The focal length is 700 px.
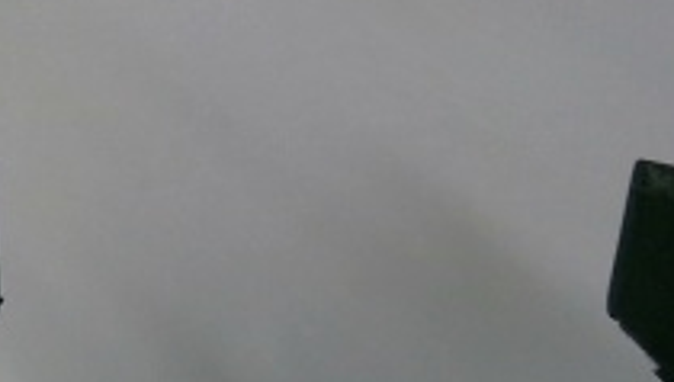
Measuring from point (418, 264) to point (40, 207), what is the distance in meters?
0.110

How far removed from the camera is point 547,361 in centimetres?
18.7

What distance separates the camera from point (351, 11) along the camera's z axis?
0.250 meters

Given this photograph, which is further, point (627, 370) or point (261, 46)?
point (261, 46)

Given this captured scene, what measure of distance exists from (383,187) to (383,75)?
4.5 centimetres

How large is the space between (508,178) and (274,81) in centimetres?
7.9

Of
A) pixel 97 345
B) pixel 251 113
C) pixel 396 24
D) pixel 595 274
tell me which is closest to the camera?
pixel 97 345

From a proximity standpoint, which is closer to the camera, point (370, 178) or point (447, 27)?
point (370, 178)

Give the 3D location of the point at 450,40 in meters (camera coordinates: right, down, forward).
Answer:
(0.039, -0.053, 0.246)

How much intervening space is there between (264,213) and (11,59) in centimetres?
10.8

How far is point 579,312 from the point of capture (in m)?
0.195

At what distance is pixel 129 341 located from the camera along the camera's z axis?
7.02 inches

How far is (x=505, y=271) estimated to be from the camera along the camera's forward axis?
199mm

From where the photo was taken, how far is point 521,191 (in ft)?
0.702

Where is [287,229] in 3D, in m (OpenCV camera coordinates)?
(-0.015, 0.011, 0.200)

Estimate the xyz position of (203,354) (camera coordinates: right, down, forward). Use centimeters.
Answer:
(-3.4, 4.2, 17.9)

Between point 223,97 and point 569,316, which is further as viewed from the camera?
point 223,97

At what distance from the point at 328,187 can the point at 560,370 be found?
0.249 feet

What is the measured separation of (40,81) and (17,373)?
0.099 m

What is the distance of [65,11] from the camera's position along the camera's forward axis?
0.788 ft

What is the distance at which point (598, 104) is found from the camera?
0.235m

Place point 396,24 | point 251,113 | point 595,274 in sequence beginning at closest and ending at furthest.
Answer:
point 595,274 → point 251,113 → point 396,24

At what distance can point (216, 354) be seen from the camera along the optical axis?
7.05 inches
